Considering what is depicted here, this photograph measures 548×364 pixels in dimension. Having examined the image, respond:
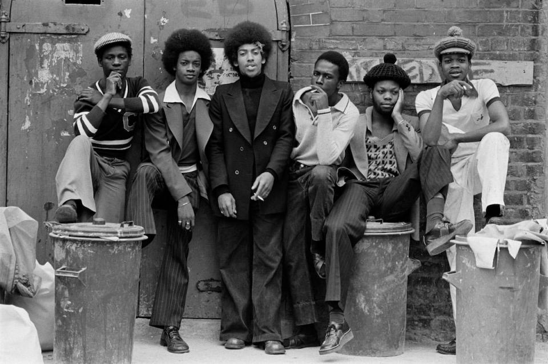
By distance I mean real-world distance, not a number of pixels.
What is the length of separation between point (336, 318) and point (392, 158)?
134 cm

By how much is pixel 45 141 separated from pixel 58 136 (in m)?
0.10

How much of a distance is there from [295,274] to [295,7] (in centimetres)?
217

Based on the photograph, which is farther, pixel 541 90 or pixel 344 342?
pixel 541 90

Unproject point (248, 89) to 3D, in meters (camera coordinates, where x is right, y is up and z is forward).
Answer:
(-0.19, 0.70, 5.73)

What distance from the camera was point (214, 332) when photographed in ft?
19.1

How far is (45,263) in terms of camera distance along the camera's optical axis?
5.86 meters

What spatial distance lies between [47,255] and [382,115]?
282 cm

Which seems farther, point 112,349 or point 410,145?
point 410,145

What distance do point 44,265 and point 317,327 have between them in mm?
2044

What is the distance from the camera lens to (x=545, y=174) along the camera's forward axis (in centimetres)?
609

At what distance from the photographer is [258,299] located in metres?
5.50

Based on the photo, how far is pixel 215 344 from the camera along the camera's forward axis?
5570 millimetres

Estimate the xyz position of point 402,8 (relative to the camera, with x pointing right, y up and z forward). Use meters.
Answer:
(1.05, 1.41, 6.18)

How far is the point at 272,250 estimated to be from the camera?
5.55 metres

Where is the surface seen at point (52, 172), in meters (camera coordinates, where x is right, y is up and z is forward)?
(-1.72, 0.08, 5.91)

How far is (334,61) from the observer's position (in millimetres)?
5742

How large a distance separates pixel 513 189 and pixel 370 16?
181 cm

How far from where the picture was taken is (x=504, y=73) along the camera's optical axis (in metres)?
6.08

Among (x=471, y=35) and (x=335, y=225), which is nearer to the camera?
(x=335, y=225)

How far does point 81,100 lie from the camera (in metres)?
5.51
